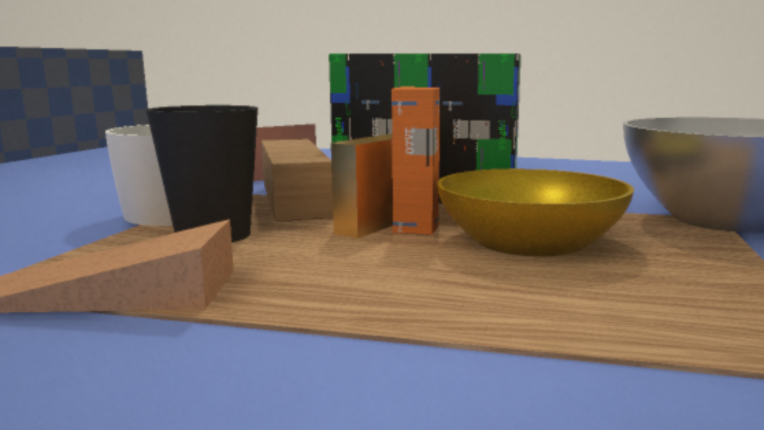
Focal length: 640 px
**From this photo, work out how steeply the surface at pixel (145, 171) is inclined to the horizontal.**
86°

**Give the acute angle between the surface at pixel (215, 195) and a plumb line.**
7°

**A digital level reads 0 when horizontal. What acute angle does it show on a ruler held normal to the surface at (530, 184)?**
24°

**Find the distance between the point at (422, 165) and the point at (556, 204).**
0.125 m

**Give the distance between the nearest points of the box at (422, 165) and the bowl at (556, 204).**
0.005 m

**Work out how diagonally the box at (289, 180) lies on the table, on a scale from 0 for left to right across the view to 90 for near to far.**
77°

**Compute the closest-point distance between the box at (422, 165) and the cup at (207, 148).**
0.101 m

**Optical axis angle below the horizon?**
13°

